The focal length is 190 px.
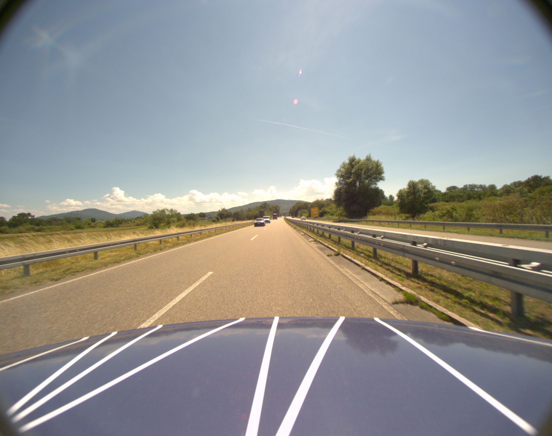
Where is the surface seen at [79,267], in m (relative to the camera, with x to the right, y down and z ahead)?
(-6.82, 1.63, 6.71)

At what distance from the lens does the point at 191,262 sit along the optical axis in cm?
771

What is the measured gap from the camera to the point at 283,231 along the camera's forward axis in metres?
22.4

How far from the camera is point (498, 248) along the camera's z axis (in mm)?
8599

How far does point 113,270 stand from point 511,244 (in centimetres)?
1760

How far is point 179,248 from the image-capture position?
11701mm

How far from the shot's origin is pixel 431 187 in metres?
49.8

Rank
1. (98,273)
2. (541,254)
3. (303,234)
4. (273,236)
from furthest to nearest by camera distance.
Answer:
(303,234) > (273,236) > (541,254) > (98,273)

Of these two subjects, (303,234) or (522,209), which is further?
(522,209)

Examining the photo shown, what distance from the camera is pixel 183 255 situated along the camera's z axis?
9281 millimetres

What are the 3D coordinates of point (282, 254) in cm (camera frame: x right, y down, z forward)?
(23, 154, 877)

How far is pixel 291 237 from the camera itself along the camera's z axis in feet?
51.6

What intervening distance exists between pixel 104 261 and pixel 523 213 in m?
31.3

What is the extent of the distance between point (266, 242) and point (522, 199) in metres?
26.8

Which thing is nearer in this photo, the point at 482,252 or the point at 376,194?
the point at 482,252

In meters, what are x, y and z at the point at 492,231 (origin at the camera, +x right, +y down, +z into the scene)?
(14.96, 0.76, 13.47)

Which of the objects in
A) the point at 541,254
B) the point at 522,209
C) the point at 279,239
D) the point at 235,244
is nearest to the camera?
the point at 541,254

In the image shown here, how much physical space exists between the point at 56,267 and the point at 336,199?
155 feet

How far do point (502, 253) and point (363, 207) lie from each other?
115ft

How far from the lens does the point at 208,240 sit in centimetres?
1559

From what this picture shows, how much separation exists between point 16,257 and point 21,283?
3.11 metres

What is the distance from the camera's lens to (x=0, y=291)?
4614 millimetres

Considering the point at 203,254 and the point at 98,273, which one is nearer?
the point at 98,273
